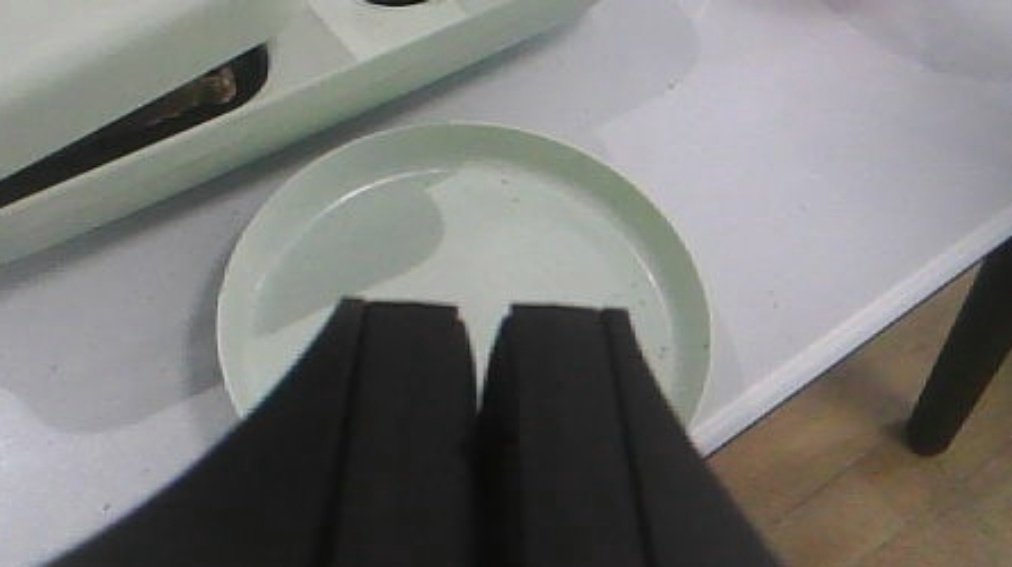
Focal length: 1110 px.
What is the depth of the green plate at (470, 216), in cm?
43.2
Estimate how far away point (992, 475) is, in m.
1.259
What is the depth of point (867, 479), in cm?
124.8
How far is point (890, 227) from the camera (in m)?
0.486
